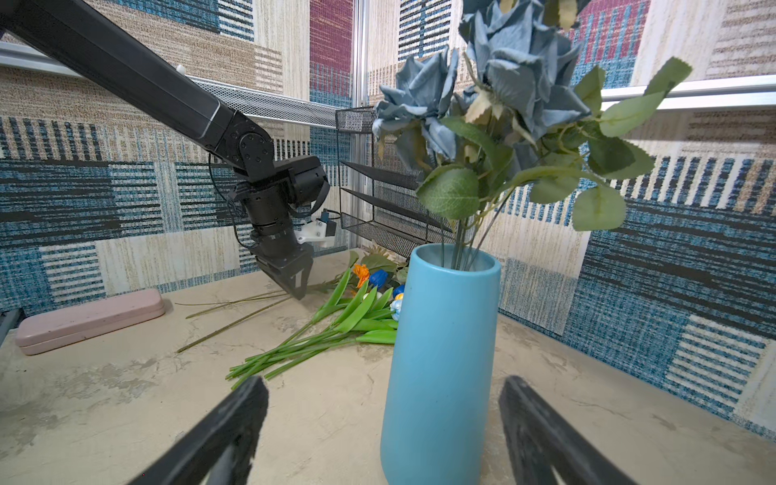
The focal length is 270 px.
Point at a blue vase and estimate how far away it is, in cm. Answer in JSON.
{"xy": [432, 443], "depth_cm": 22.3}
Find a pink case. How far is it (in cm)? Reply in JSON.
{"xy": [68, 319], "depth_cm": 42.5}
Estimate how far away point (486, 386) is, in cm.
22.3
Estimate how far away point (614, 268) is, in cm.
45.8
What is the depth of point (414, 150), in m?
0.230
